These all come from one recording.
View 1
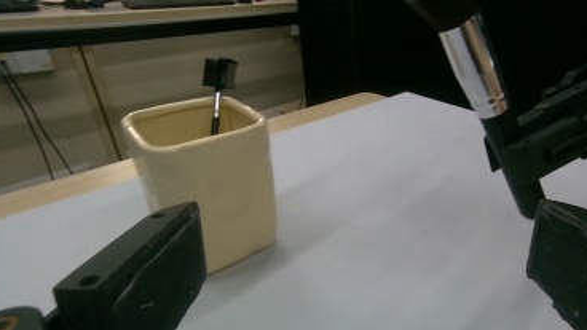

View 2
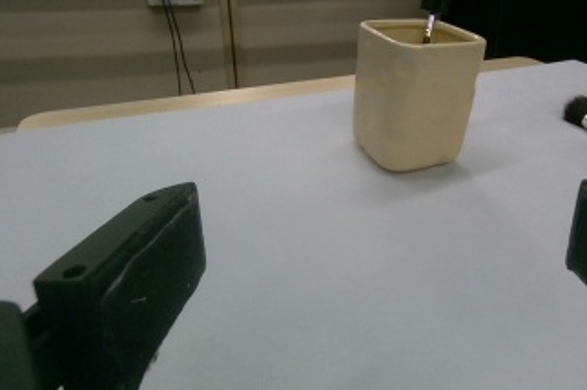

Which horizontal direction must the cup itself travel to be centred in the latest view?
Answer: Left.
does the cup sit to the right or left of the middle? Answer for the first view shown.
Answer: Left.
